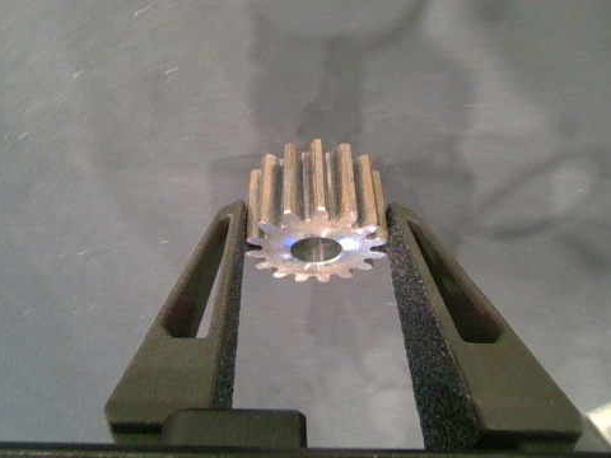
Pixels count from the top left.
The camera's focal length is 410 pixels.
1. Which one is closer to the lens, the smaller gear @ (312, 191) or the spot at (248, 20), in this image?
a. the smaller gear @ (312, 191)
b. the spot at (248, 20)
a
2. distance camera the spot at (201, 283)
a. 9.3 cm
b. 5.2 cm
a
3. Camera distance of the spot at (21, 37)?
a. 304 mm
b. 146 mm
b
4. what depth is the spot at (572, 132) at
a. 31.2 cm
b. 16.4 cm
b
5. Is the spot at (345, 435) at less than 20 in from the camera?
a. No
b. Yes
b
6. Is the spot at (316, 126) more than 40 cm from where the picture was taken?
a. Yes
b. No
b
